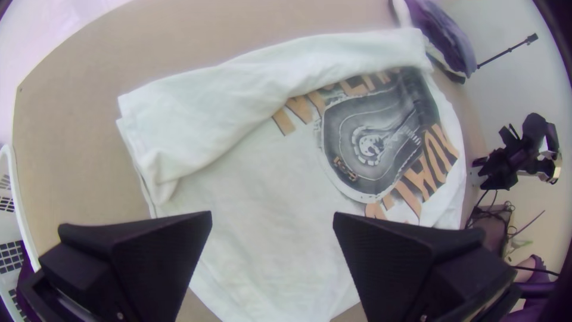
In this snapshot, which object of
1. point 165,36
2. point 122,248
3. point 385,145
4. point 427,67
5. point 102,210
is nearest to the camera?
point 122,248

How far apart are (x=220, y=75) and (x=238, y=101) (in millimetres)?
36

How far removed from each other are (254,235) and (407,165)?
0.828ft

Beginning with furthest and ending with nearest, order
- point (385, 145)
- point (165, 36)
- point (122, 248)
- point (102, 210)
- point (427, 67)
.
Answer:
point (427, 67), point (385, 145), point (165, 36), point (102, 210), point (122, 248)

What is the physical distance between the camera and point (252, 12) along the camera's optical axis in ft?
0.87

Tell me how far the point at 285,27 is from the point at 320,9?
11.7 cm

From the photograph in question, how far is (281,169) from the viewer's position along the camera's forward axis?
0.23 metres

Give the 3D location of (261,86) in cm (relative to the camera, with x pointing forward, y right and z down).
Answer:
(21.0, -1.0, -8.4)

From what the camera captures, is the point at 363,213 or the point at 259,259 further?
the point at 363,213

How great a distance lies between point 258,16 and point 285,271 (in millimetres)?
365

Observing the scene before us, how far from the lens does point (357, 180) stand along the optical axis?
0.26m

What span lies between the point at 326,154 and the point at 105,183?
27.2 centimetres

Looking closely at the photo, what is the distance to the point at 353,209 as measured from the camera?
24.9 centimetres

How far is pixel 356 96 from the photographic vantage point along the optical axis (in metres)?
0.28

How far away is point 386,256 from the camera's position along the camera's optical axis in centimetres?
6.1

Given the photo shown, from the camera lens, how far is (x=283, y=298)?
207 millimetres

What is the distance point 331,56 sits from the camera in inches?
10.04

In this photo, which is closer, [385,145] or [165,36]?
[165,36]

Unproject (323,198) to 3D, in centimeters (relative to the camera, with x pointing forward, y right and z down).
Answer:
(23.9, 6.2, 4.1)

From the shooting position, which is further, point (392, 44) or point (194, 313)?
point (392, 44)

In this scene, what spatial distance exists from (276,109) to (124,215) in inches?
8.33

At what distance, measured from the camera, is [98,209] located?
17.2cm

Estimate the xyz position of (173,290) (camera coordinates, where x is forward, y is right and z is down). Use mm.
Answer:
(66, -40, 52)
